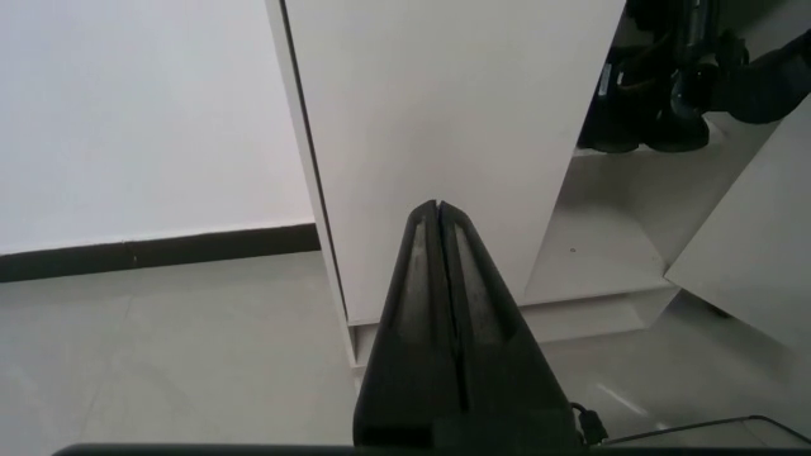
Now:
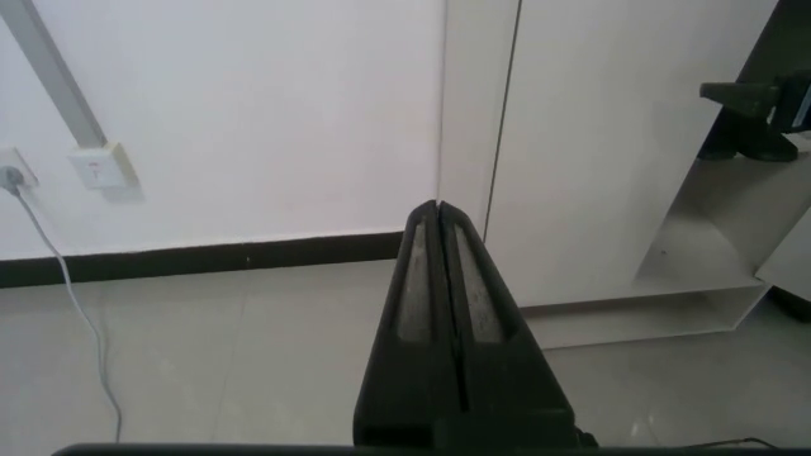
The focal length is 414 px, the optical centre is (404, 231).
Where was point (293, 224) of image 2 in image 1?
[174, 221]
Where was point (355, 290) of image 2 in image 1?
[247, 290]
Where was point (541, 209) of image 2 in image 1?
[381, 221]
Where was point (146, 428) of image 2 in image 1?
out of view
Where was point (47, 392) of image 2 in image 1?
out of view
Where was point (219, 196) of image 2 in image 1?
[82, 194]
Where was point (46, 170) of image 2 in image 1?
out of view
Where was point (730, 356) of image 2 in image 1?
[645, 358]
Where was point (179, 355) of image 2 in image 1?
[50, 365]
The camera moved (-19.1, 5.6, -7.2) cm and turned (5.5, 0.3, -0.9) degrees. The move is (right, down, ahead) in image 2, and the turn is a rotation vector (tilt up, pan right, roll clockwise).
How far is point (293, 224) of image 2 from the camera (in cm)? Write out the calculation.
Same point in image 1: (174, 221)
Lens distortion: small
Corrected for the turn = (174, 221) rotated by (-5.5, -0.3, 0.9) degrees = (171, 257)
Parallax in x = 171 - 293 = -122 px
Pixels from centre = 171 - 404 = -233 px
Depth = (focal length * move right - pixels from centre * move ahead) / parallax = (414 * (-19.1) - (-233) * (-7.2)) / (-122) = (-7907.4 - 1677.6) / (-122) = -9585 / (-122) = 78.6 cm
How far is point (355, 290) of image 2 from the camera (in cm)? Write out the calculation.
Same point in image 1: (247, 290)
Lens distortion: small
Corrected for the turn = (247, 290) rotated by (-5.5, -0.3, 0.9) degrees = (240, 329)
Parallax in x = 240 - 355 = -115 px
Pixels from centre = 240 - 404 = -164 px
Depth = (focal length * move right - pixels from centre * move ahead) / parallax = (414 * (-19.1) - (-164) * (-7.2)) / (-115) = (-7907.4 - 1180.8) / (-115) = -9088.2 / (-115) = 79.0 cm
